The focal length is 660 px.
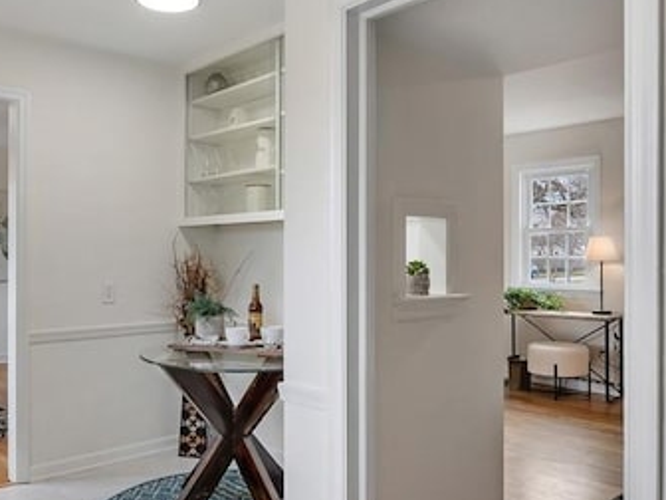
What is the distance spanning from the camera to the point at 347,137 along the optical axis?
2000 mm

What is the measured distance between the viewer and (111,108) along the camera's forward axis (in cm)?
382

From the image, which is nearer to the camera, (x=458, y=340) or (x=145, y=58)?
(x=458, y=340)

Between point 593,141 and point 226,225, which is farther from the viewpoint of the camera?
point 593,141

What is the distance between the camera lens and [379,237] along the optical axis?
2.30 m

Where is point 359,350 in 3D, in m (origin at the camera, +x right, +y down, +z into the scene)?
(0.07, 0.30, 2.03)

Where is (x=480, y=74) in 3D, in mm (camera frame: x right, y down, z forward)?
(590, -716, 2791)

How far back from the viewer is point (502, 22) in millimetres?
2358

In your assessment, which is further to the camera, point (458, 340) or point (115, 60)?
point (115, 60)

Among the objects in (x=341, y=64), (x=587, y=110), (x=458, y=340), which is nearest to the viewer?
(x=341, y=64)

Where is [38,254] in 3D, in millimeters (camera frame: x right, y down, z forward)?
(-1625, 27, 3477)

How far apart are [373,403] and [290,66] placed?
112cm

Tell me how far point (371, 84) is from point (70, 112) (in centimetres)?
225

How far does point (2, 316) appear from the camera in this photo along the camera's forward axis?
276 inches

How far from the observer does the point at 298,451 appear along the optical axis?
2147 mm

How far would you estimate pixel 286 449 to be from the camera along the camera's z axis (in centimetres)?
219

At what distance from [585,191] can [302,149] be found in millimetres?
5052

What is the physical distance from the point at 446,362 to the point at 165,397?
2.19 meters

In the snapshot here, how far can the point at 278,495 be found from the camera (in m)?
2.89

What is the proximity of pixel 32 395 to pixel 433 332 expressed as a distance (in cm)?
228

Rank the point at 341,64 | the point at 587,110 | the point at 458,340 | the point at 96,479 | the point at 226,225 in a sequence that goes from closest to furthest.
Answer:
the point at 341,64
the point at 458,340
the point at 96,479
the point at 226,225
the point at 587,110

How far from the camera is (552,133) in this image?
6.74 metres

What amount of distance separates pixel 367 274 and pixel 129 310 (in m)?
2.32
